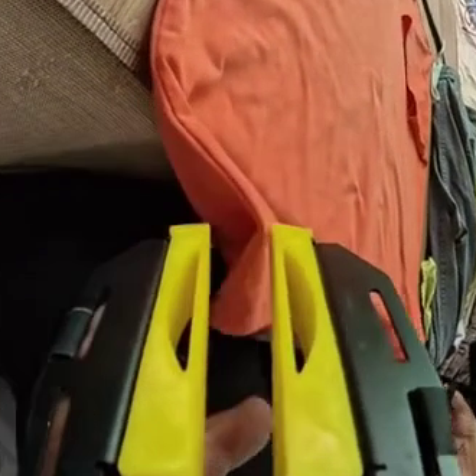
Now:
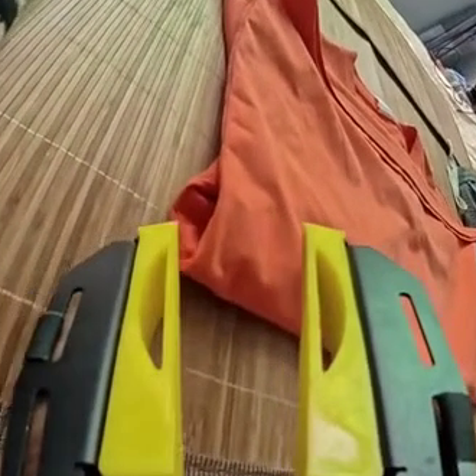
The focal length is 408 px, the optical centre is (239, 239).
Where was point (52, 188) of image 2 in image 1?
out of view
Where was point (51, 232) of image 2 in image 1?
out of view
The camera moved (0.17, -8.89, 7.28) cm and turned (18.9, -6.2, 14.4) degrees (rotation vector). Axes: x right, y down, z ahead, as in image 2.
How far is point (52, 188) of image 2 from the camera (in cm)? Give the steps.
Match in image 1: out of view, so can't triangulate
Depth ≈ 15.6 cm
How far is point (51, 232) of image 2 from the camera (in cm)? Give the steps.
Match in image 1: out of view, so can't triangulate
Depth ≈ 14.8 cm
